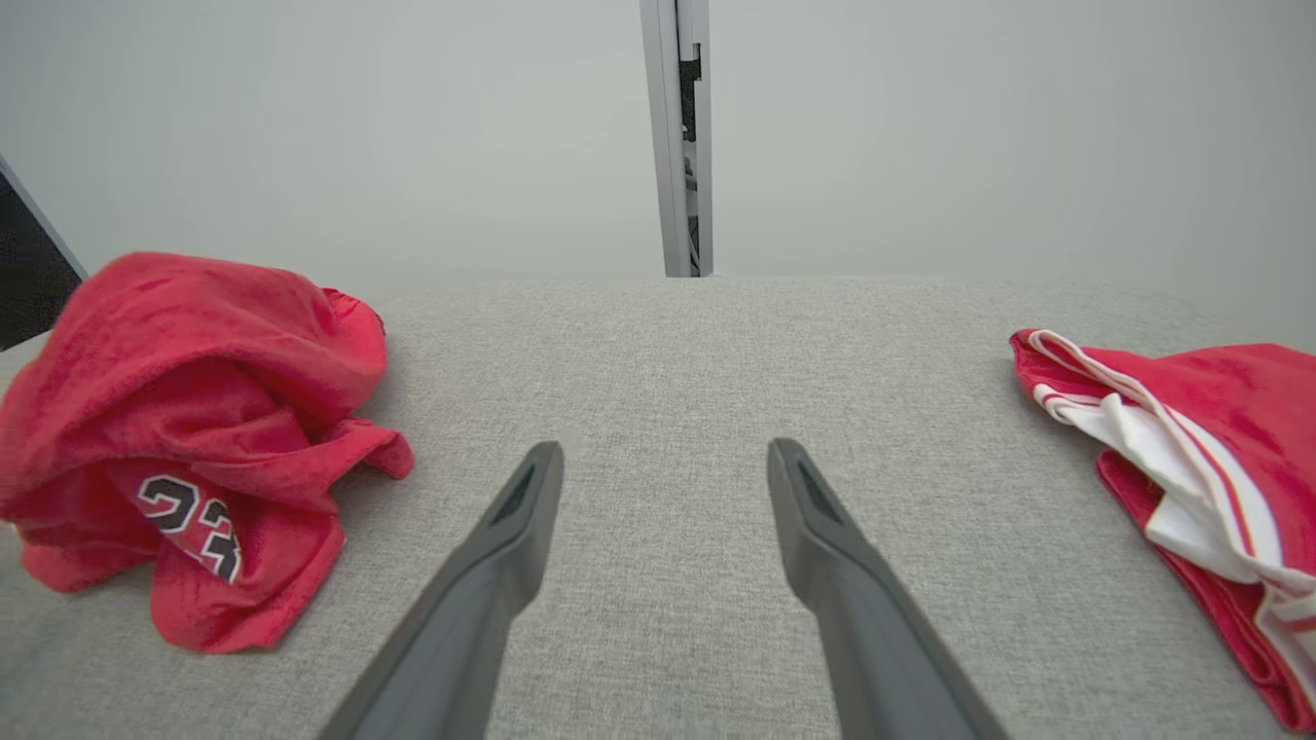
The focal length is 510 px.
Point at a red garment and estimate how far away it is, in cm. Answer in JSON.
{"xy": [180, 433], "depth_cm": 14.4}
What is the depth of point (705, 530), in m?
0.190
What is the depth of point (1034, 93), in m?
0.508
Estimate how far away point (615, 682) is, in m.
0.152
